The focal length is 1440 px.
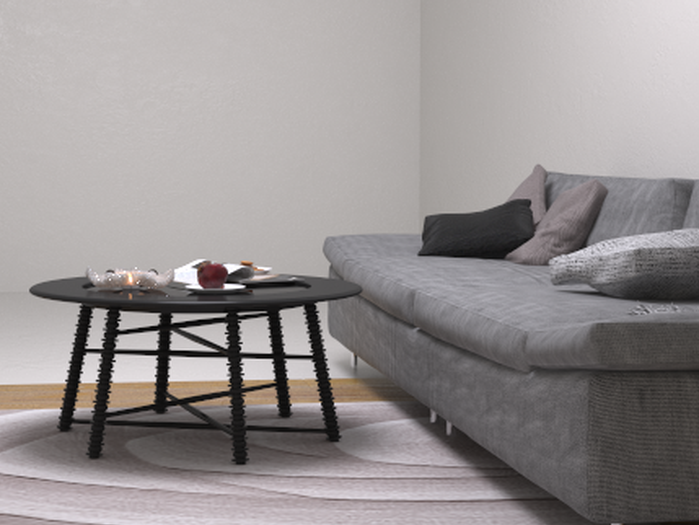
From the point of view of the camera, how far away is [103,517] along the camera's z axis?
322cm

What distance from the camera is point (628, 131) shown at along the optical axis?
5.67 m

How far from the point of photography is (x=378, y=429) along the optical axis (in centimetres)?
428

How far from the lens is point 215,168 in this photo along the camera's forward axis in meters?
8.87

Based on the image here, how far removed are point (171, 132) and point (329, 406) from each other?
4.98m

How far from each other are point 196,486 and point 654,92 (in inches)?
106

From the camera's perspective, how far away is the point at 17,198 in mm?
8659

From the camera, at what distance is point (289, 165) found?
8949mm

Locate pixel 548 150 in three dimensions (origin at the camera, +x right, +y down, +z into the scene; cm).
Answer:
(91, -51, 663)

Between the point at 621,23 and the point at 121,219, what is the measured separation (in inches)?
158

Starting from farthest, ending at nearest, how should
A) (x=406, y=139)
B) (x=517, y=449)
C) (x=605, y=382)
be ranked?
1. (x=406, y=139)
2. (x=517, y=449)
3. (x=605, y=382)

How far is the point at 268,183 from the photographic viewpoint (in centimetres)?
893

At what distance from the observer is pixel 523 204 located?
5.33 metres

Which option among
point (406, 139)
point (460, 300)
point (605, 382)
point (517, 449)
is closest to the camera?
point (605, 382)

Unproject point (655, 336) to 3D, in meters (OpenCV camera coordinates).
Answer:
(0.58, 0.14, 2.80)

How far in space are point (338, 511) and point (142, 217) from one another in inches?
225

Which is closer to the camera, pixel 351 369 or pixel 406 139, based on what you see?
pixel 351 369

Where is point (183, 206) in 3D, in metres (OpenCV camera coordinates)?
(-1.02, -0.35, 8.85)

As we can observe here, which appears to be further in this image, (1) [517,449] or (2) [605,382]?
(1) [517,449]

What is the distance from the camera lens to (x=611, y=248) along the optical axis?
3758 mm

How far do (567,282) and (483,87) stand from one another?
12.8 ft

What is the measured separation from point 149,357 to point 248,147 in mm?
3195
